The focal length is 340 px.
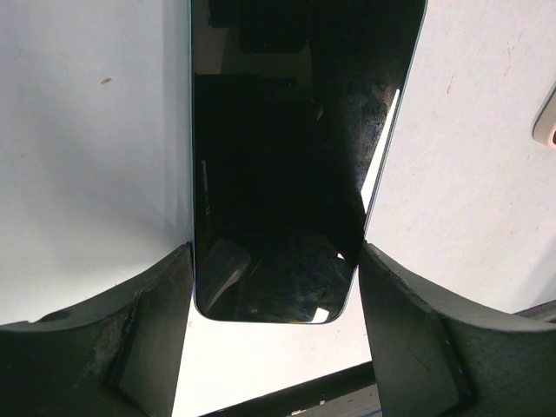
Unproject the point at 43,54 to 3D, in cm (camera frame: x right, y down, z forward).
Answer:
(-6.7, -4.4, 9.4)

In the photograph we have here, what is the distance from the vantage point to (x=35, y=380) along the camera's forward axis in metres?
0.055

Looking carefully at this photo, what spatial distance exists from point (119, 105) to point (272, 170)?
0.055m

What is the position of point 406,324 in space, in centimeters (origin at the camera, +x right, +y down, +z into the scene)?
(3.4, 3.0, 9.1)

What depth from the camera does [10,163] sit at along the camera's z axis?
105 millimetres

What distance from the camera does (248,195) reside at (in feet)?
0.424

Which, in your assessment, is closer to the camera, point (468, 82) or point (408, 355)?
point (408, 355)

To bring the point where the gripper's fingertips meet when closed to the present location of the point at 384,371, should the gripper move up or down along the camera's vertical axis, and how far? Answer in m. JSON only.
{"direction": "down", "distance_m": 0.035}

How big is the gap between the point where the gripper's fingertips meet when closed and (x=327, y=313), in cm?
4.2

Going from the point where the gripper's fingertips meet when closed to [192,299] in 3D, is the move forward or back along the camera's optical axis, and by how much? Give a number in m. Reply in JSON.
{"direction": "forward", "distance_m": 0.020}

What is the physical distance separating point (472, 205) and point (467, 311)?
0.188 meters

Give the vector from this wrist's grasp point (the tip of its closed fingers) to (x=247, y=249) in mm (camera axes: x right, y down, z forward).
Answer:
(-12, -2, -8)

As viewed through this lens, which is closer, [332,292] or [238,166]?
[238,166]

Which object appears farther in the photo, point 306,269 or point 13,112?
point 306,269

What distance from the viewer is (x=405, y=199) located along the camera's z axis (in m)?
0.200

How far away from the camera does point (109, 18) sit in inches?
3.79

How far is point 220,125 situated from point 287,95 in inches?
0.97

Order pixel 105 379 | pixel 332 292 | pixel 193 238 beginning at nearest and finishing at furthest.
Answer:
pixel 105 379, pixel 193 238, pixel 332 292

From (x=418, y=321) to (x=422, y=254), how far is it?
175 millimetres

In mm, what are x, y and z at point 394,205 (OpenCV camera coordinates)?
(67, -3, 199)

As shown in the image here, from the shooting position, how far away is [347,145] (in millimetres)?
122

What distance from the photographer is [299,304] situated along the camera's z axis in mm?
160

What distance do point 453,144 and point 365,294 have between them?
0.113m

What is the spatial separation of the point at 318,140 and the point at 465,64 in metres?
0.100

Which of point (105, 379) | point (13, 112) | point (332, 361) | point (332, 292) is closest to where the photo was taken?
point (105, 379)

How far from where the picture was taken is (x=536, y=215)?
0.955 feet

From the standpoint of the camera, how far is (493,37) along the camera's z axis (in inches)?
6.41
